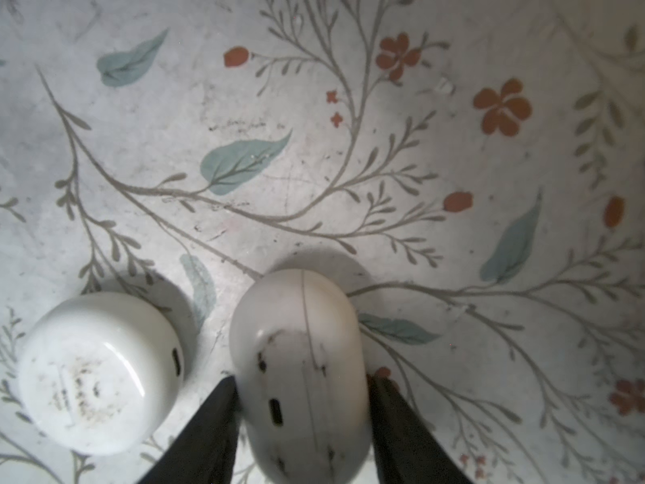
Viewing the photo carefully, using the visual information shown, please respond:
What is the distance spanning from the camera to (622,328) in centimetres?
9.8

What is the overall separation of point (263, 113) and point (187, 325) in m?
0.07

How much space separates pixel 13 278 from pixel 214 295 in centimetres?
7.4

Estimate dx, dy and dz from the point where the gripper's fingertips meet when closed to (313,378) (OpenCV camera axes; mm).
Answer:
(2, -14, -21)

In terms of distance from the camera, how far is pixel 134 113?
85mm

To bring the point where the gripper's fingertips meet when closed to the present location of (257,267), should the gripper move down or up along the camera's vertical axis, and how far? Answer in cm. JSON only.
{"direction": "up", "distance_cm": 4.1}

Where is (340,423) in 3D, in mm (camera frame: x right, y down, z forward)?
(5, 47, 76)

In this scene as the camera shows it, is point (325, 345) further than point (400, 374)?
No

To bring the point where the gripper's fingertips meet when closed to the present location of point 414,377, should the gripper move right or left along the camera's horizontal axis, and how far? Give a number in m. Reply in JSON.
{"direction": "right", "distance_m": 0.038}

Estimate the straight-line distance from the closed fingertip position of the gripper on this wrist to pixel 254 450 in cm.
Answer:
2.4

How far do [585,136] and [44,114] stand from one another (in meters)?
0.17

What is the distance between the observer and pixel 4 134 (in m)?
0.09

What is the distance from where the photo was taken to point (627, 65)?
85 mm

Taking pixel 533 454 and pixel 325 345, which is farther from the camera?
pixel 533 454

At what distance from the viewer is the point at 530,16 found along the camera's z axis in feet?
0.27

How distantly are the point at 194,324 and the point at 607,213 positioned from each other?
0.14m

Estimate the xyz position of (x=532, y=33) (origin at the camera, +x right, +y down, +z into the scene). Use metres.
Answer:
(0.062, -0.058, 0.083)

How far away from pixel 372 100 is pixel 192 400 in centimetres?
11.8

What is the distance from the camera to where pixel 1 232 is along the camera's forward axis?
9.0 centimetres

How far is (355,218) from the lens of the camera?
9.1 centimetres

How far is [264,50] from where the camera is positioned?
0.08 meters

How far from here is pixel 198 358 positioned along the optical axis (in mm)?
98

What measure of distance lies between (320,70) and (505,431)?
0.13 meters

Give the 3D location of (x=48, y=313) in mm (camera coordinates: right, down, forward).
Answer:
(-83, 20, 78)

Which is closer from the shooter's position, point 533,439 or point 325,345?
point 325,345
